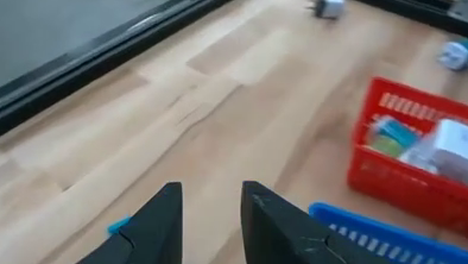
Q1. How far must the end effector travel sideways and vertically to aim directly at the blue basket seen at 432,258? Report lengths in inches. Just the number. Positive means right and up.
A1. +6.0, -4.2

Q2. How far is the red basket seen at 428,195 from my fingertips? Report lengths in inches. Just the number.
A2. 10.7

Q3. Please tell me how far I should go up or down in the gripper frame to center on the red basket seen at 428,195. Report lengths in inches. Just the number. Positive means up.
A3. -3.8

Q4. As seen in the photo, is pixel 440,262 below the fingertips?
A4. yes

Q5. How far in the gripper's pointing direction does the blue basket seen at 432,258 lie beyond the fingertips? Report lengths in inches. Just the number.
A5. 4.2

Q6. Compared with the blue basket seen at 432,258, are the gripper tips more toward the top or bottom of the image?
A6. top

